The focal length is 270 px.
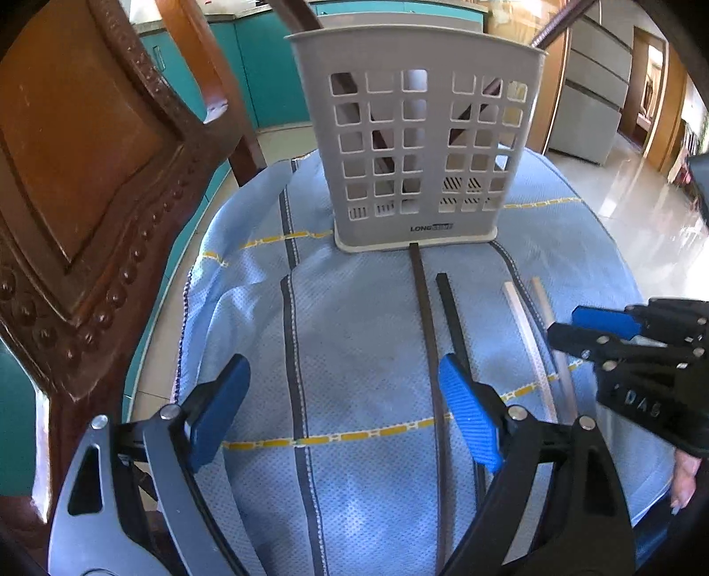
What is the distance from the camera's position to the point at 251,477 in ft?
0.360

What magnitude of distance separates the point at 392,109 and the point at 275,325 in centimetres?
14.3

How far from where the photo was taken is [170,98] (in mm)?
129

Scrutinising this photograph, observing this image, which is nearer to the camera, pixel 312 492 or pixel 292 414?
pixel 312 492

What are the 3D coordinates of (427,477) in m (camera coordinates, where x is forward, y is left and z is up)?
(0.109, -0.043, -0.098)

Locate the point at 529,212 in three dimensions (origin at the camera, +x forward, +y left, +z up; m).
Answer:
(0.212, -0.181, 0.071)

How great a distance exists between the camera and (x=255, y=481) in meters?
0.109

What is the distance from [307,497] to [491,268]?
0.627ft

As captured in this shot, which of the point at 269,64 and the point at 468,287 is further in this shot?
the point at 269,64

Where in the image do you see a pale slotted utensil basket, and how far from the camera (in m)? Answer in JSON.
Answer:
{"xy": [416, 146], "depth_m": 0.136}

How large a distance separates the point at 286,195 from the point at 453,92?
0.553ft

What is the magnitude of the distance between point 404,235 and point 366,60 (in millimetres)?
126

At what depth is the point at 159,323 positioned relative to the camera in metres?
0.678

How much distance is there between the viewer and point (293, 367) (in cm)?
15.0

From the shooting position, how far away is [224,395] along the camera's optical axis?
8.7 cm

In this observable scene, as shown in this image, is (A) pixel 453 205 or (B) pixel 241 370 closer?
(B) pixel 241 370

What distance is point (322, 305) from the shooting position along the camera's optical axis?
0.570 feet

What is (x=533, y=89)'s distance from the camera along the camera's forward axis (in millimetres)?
94
